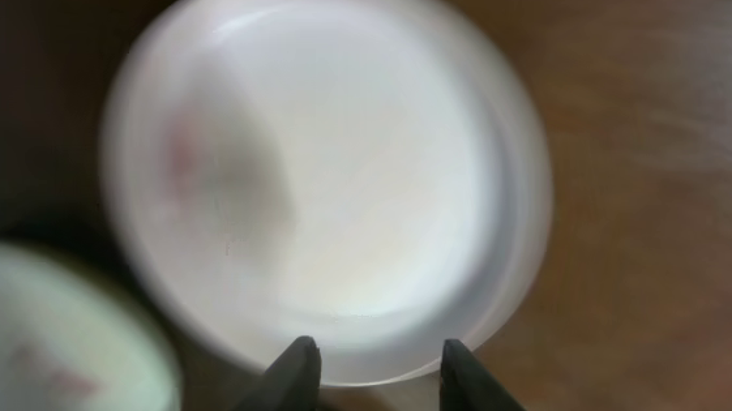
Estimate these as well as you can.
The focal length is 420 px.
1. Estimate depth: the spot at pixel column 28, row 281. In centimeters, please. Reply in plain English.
Measured from the camera, the spot at pixel column 28, row 281 is 24cm away.
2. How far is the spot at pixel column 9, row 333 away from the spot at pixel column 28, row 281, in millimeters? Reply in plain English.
The actual distance between the spot at pixel column 9, row 333 and the spot at pixel column 28, row 281 is close to 46mm.
